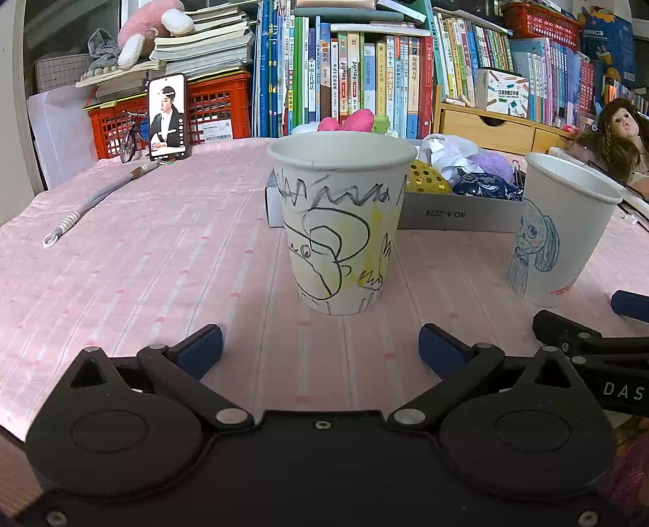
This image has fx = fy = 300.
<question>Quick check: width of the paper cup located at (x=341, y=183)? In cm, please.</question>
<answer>Approx. 5.7 centimetres</answer>
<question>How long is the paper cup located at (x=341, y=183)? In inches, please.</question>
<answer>Approx. 4.1 inches</answer>
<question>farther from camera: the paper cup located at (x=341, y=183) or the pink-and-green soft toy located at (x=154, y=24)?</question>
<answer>The pink-and-green soft toy</answer>
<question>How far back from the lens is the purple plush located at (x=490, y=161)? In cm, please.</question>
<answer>Approx. 29.6 centimetres</answer>
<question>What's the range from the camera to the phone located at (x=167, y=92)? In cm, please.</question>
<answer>Approx. 43.0 centimetres</answer>
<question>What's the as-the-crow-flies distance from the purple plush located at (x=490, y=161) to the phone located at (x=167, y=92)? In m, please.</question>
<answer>Approx. 0.520 metres</answer>
